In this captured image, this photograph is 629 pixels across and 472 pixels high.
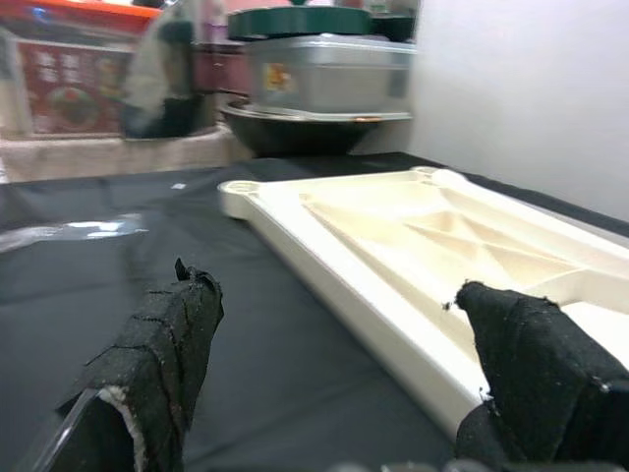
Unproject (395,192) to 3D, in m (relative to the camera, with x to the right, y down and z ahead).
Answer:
(0.112, -0.064, 0.581)

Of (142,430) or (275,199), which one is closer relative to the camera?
(142,430)

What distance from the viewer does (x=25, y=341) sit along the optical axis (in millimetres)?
272

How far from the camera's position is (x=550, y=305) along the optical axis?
0.269ft

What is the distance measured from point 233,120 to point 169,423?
808 mm

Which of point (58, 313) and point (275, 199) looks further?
point (275, 199)

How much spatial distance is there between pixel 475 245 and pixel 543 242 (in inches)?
4.80

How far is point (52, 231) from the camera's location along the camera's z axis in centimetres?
42.6

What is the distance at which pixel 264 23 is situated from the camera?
757mm

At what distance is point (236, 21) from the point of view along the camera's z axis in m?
0.79

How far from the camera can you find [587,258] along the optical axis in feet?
1.39

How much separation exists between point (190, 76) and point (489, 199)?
787 mm

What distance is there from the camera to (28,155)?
80.6 centimetres

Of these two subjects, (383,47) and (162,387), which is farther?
(383,47)

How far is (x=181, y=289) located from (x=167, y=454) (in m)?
0.03

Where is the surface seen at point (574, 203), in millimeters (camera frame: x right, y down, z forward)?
(427, -56, 663)

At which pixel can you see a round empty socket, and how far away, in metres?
(238, 186), 0.523 metres

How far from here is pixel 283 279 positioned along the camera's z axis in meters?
0.38
